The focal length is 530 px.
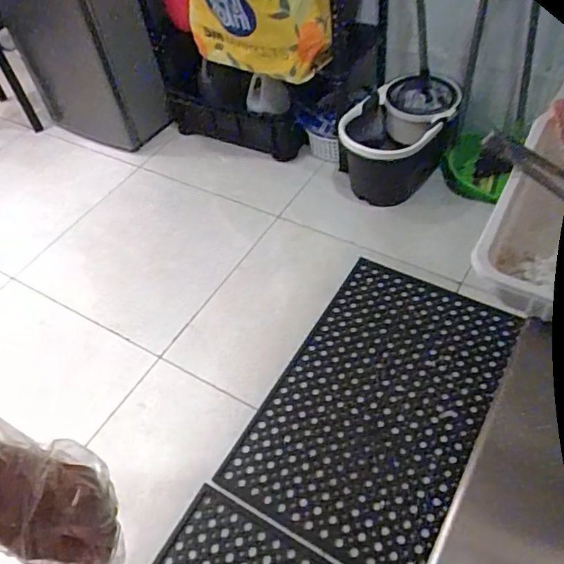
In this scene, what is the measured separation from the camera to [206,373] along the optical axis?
4.488 feet

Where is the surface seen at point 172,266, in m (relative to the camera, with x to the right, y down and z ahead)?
(-0.340, -0.048, 1.659)

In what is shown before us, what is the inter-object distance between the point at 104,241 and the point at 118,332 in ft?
1.169

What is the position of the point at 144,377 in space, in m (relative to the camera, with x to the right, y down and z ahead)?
(-0.354, 0.247, 1.381)

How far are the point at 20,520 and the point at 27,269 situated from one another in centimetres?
142.7

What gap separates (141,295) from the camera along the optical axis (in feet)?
5.234

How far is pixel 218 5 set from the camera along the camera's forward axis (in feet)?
4.634

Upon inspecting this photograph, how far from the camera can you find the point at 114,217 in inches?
69.95

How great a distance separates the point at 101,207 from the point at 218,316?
2.017 ft

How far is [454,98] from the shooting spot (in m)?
1.665

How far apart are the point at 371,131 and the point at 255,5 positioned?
0.618 metres

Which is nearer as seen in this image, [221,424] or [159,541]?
[159,541]

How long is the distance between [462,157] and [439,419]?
0.948 metres

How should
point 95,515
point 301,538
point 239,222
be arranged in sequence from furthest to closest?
point 239,222, point 301,538, point 95,515

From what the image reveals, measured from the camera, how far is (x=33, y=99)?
219.7cm

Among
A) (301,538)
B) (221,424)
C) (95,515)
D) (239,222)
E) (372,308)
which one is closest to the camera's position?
(95,515)

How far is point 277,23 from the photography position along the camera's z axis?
140.8 cm

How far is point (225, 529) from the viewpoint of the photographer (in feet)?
3.656

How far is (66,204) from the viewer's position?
1812mm

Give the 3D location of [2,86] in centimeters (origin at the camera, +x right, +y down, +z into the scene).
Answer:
(-113.9, -79.5, 217.7)

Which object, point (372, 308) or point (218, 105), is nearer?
point (372, 308)

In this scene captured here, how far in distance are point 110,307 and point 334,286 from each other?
658 millimetres

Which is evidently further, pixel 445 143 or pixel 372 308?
pixel 445 143
